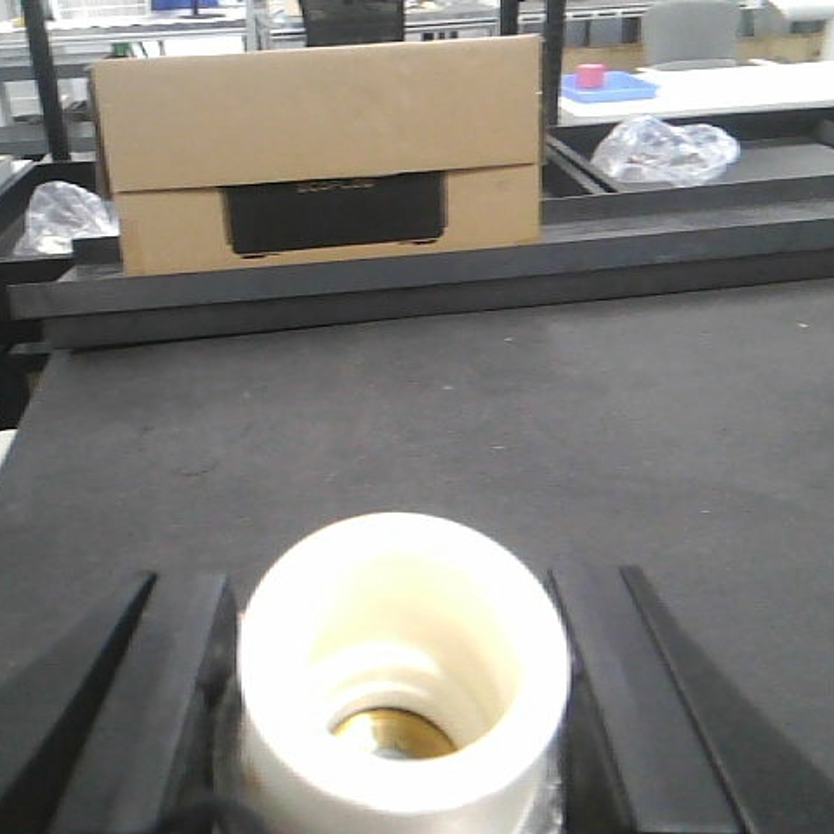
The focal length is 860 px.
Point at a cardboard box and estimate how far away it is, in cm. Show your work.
Location: (379, 148)
Edge pixels: (108, 168), (541, 142)
Span in the image = sqrt((541 - 108)**2 + (168 - 142)**2) = 434 px
Physical span ~ 45.9 cm
Distance from the camera = focal length * physical span / span in the image = 860 * 45.9 / 434 = 91.0 cm
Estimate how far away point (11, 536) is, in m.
0.669
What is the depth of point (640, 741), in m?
0.075
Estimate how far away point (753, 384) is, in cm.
81.8
